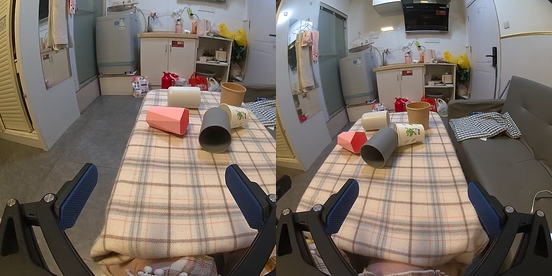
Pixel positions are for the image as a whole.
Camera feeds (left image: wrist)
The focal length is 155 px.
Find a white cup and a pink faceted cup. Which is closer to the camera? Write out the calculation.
White cup: pixel (183, 97), depth ~ 47.1 cm
Pink faceted cup: pixel (167, 120), depth ~ 35.4 cm
Depths: 35.4 < 47.1
Closer to the camera: pink faceted cup
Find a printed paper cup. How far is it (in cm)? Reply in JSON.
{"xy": [236, 115], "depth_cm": 36.3}
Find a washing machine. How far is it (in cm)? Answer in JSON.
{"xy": [116, 44], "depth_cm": 167.6}
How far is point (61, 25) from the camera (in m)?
0.874
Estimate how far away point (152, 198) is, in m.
0.224
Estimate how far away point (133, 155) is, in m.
0.310
